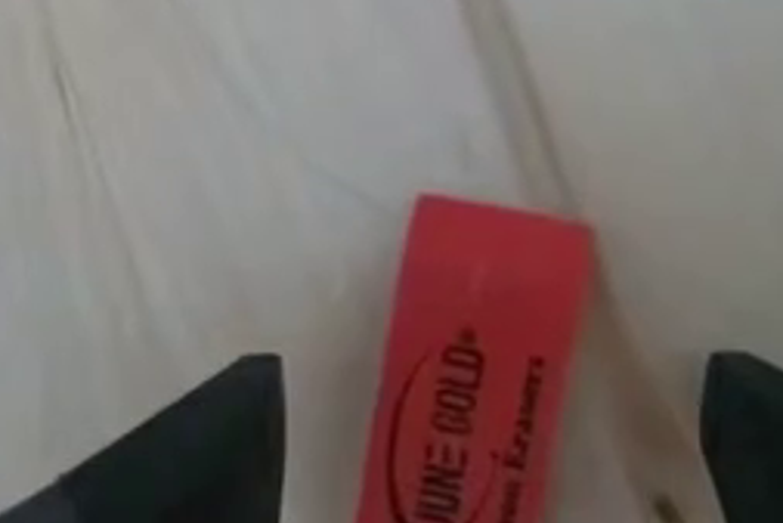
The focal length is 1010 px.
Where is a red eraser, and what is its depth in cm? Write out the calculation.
Position in the image: (465, 431)
Endpoints: (376, 411), (551, 450)
Apparent size = √((551 − 376)² + (450 − 411)²) = 179 px
Actual size ≈ 1.8 cm
Distance = focal length × actual size ÷ apparent size = 1010 × 1.8 ÷ 179 = 10.2 cm
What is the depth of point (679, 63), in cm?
10.2
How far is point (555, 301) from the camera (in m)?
0.102
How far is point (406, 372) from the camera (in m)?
0.104
